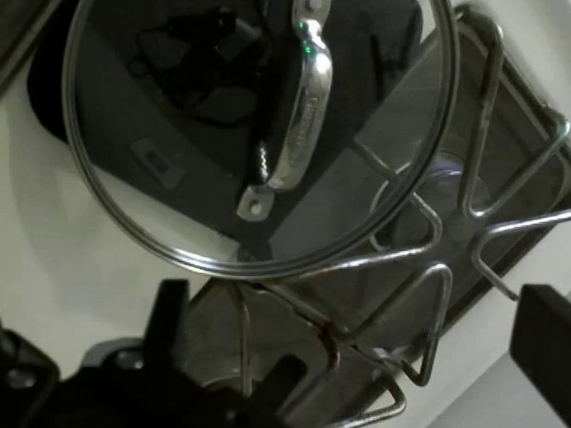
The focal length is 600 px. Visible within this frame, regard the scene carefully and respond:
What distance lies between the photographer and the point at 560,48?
412mm

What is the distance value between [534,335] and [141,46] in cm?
22.2

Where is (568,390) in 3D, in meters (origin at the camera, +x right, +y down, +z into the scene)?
(0.063, 0.039, 0.138)

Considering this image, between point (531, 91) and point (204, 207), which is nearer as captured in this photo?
point (204, 207)

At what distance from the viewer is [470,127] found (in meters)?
0.394

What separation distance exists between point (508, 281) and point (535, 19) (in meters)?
0.208

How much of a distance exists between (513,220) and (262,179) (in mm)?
198

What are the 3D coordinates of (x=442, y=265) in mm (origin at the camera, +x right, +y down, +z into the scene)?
(105, 35, 419)

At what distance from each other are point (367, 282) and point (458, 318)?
119 mm

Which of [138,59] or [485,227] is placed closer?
[138,59]

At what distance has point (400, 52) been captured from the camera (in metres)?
0.358

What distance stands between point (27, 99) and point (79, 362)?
177 mm

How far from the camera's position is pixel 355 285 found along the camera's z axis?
1.424 feet

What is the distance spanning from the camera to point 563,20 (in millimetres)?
400

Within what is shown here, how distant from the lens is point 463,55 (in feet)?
1.229

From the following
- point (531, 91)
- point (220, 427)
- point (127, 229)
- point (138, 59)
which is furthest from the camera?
point (531, 91)

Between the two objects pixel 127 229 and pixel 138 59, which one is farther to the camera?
pixel 127 229

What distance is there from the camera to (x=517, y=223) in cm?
43.1

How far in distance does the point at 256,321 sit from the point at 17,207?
181 millimetres

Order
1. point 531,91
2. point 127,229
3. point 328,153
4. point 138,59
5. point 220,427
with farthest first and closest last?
point 531,91 > point 328,153 > point 127,229 > point 138,59 > point 220,427

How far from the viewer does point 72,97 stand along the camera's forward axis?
0.947ft

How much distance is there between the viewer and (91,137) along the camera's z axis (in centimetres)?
30.4

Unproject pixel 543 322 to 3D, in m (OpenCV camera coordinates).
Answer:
(0.062, 0.026, 0.150)
